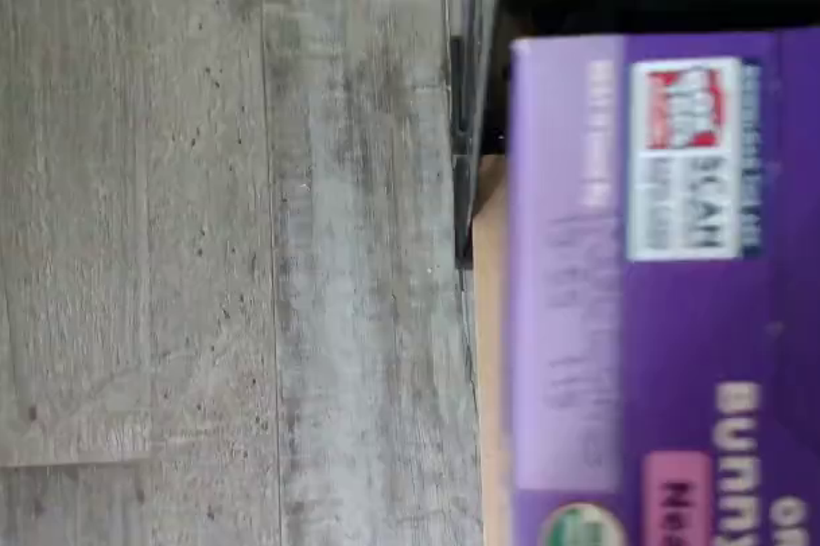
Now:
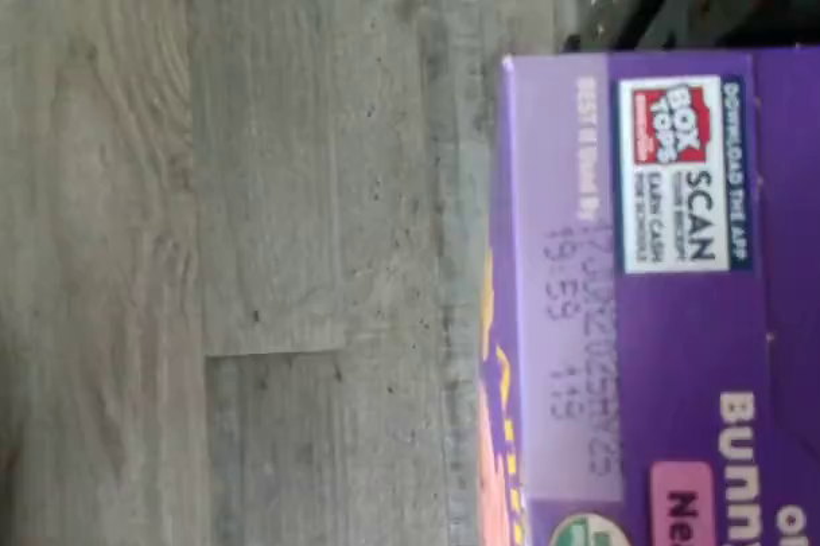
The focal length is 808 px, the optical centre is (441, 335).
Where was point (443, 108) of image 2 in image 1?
[293, 133]
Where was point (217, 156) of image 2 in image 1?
out of view
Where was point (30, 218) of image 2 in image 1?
out of view
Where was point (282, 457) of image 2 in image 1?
out of view
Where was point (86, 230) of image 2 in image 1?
out of view
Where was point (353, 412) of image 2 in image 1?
[159, 545]
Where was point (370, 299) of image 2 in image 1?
[188, 389]
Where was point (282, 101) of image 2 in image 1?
[78, 126]
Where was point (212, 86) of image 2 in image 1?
out of view
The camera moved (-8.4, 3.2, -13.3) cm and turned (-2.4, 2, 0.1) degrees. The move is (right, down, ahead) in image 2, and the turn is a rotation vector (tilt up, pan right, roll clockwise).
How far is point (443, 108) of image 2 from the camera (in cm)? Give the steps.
In image 1: (293, 133)
Lens distortion: small
With the camera's turn undone = (293, 133) rotated by (2.4, -2, -0.1) degrees = (261, 95)
Parallax in x = 261 - 443 = -182 px
Pixels from centre = 261 - 441 = -180 px
Depth = (focal length * move right - pixels from centre * move ahead) / parallax = (808 * (-8.4) - (-180) * (-13.3)) / (-182) = (-6787.2 - 2394) / (-182) = -9181.2 / (-182) = 50.4 cm
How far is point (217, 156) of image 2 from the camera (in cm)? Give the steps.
In image 1: out of view, so can't triangulate
Depth ~ 50.0 cm
